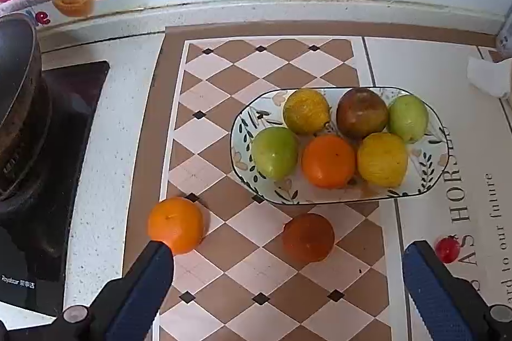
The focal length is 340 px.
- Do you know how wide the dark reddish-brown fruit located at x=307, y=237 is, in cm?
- 5.6 cm.
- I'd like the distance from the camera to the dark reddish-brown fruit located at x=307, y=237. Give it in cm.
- 33.1 cm.
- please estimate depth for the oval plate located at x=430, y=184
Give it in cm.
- 38.3 cm.
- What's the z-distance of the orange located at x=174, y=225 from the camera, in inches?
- 13.3 in.
